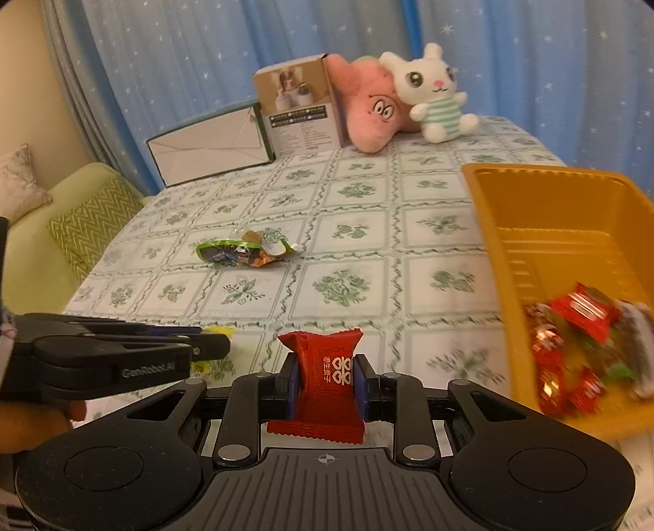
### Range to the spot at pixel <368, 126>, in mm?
493 mm.

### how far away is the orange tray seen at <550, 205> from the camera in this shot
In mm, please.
269 mm.

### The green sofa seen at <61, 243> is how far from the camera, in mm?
938 mm.

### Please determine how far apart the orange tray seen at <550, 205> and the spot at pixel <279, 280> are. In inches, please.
11.7 in.

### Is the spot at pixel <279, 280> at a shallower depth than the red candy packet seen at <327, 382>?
No.

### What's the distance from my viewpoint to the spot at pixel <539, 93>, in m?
0.563 m.

